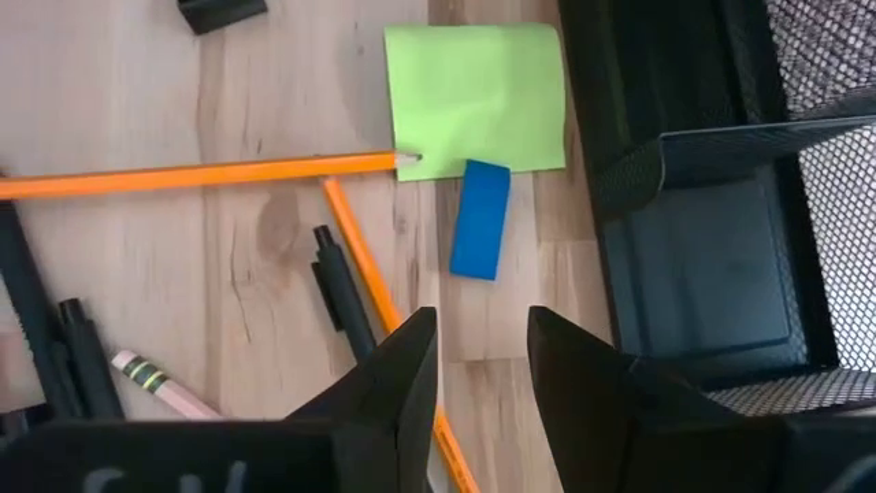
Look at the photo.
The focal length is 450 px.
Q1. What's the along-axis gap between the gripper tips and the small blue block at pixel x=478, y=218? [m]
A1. 0.084 m

